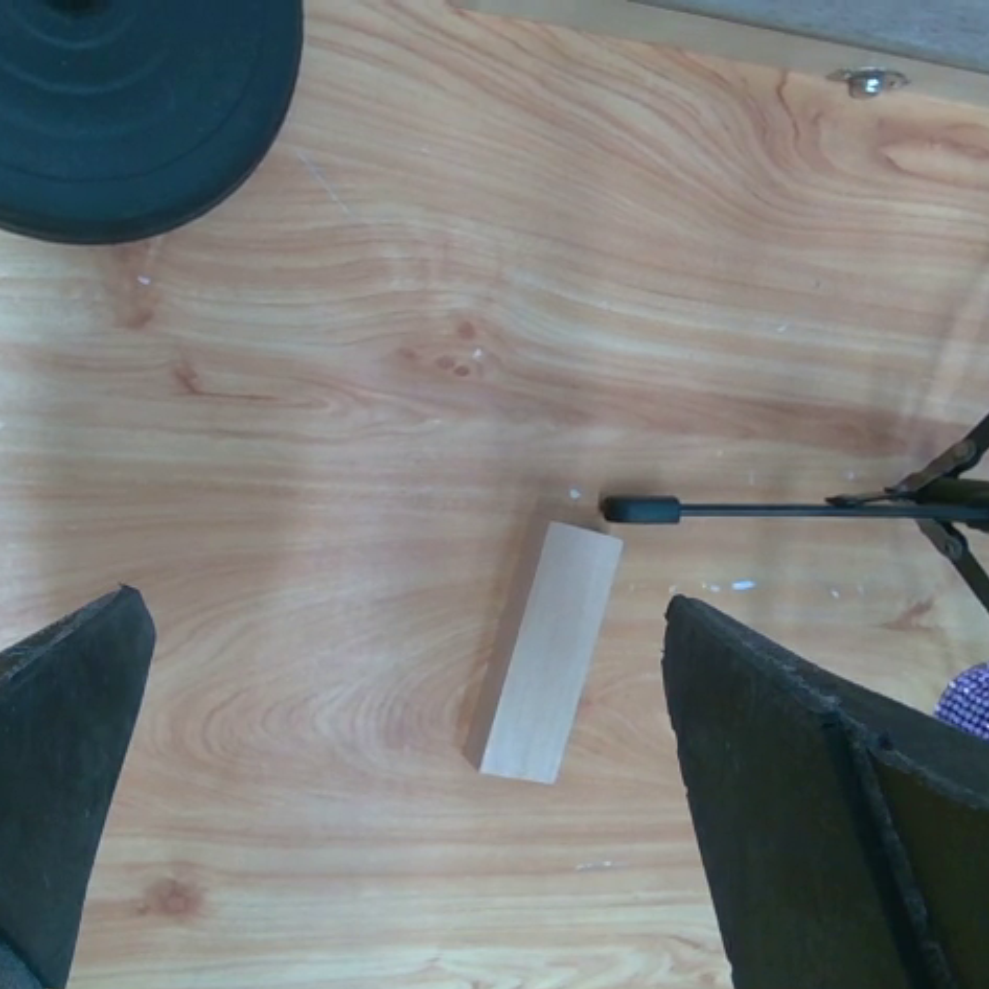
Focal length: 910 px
do i go right to grab the wooden block at 538,670?
=> Yep.
Give the along-axis distance from the fingertip plane to the wooden block at 538,670. Measure in cm. Reply in plain English.
=> 4.8 centimeters from the fingertips.
